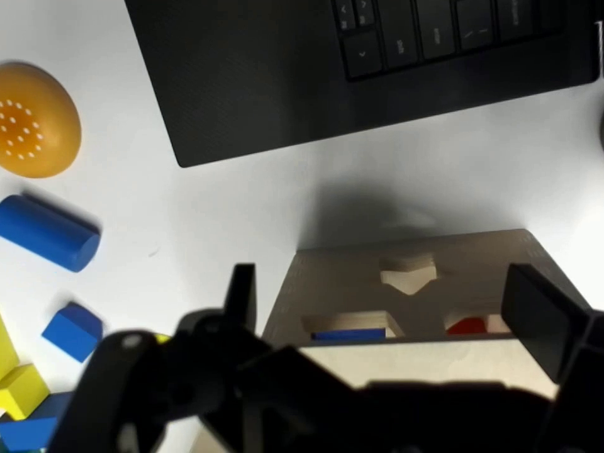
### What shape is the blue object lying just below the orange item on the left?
A cylinder

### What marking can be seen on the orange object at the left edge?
A cluster of small white dots

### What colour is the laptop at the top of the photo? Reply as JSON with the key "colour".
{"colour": "black"}

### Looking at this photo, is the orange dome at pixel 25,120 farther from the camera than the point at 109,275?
no

